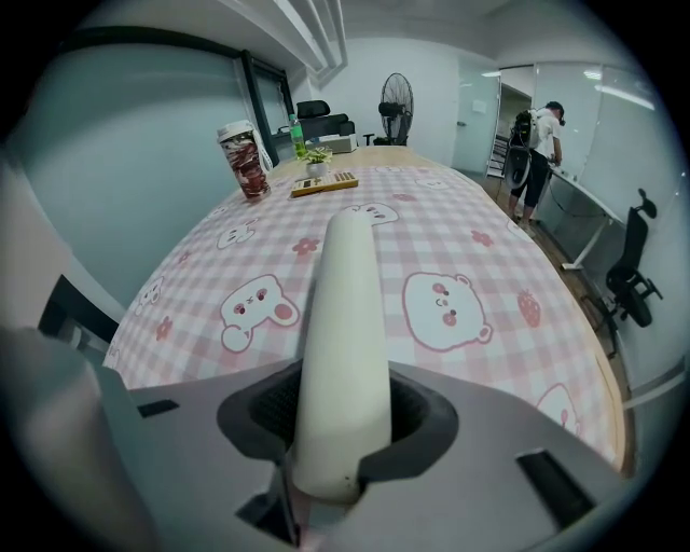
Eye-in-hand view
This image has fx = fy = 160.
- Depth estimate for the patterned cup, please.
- Depth: 28.6 cm.
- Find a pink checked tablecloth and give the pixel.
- 475,280
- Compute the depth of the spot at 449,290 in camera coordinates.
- About 13.9 cm from the camera.
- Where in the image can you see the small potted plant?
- 317,156
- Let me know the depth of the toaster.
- I can't see the toaster here.
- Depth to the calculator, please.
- About 32.5 cm.
